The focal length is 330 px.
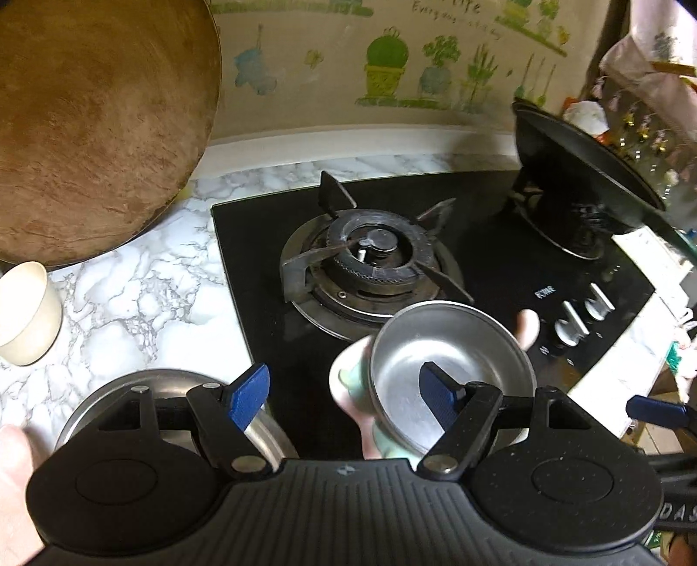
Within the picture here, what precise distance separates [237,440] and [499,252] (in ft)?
1.405

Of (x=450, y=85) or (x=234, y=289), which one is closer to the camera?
(x=234, y=289)

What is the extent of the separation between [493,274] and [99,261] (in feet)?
1.632

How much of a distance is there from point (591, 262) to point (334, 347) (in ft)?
1.545

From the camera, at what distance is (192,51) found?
0.733 feet

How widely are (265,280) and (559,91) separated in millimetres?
877

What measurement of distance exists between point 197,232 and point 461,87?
54.3 cm

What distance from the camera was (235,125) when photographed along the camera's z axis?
421mm

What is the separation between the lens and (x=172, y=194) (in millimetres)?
337

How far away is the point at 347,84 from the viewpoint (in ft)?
1.452

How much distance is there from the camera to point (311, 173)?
0.489m

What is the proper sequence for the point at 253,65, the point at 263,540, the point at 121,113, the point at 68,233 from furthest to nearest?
1. the point at 253,65
2. the point at 68,233
3. the point at 121,113
4. the point at 263,540

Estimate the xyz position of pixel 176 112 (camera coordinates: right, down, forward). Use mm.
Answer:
(-172, -182, 265)

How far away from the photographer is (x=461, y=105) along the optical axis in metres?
0.551

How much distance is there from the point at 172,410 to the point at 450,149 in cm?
68.7

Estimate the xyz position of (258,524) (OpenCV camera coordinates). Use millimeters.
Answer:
(-14, 39, 42)

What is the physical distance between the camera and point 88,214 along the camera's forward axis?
11.10 inches

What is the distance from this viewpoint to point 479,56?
469 mm

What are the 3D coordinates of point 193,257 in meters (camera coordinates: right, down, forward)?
(-0.174, -0.036, 0.346)

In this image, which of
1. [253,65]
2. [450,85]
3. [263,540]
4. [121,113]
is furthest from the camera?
[450,85]

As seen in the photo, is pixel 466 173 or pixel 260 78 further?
pixel 466 173

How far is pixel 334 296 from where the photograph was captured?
31.3 cm

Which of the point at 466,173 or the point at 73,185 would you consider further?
the point at 466,173
